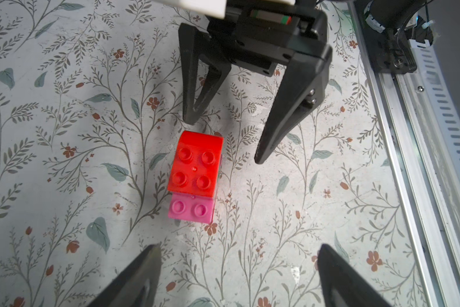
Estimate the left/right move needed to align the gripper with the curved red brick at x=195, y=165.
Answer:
33 mm to the left.
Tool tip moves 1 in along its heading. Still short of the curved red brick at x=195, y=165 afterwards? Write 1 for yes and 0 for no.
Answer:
1
